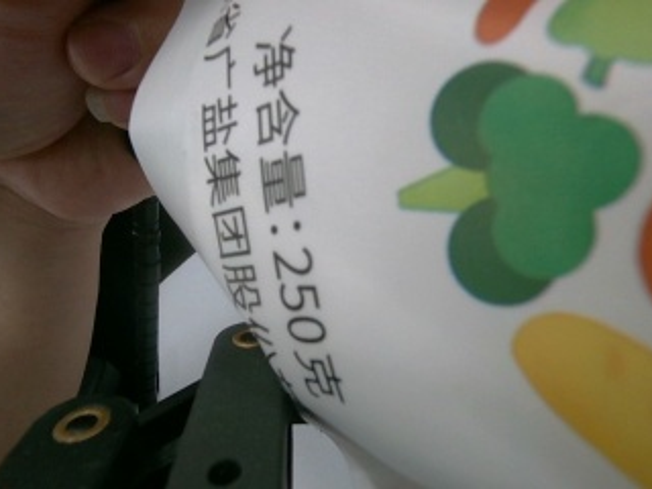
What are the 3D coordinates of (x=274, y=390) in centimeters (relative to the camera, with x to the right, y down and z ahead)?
(-0.9, 2.7, 8.1)

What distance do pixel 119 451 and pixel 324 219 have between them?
50mm

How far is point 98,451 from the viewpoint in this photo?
0.231 feet

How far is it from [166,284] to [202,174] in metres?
0.397

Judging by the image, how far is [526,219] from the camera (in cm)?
5.0

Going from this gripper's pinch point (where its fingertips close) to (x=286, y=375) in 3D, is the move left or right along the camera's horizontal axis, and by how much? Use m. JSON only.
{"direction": "left", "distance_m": 0.020}

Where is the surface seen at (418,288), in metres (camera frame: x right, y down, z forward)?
(0.012, 0.006, 0.059)

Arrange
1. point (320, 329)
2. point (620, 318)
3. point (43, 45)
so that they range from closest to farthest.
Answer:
point (620, 318)
point (320, 329)
point (43, 45)

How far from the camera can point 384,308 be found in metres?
0.062

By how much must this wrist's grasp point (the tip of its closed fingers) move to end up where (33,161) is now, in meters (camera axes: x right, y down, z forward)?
(-0.093, -0.029, 0.012)

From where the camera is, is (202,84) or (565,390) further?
(202,84)

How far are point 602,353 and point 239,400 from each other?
0.057 meters

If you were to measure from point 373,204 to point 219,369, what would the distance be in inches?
1.91

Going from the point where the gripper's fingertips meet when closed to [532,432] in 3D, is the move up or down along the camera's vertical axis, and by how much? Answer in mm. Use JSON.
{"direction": "down", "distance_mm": 17}

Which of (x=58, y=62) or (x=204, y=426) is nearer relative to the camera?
(x=204, y=426)

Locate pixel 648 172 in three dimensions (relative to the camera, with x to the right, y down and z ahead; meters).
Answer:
(0.032, -0.007, 0.043)

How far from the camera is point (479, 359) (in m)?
0.056

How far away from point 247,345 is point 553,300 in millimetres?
64

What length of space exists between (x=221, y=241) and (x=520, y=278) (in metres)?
0.050

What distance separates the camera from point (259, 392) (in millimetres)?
81

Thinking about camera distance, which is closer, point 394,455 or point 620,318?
point 620,318

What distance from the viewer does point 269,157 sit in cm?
6.9

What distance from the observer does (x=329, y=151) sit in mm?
63

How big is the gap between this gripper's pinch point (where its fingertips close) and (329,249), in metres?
0.048

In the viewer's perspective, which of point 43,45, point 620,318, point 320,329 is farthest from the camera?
point 43,45

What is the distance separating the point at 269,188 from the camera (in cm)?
7.0

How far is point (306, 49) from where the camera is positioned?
0.213 ft
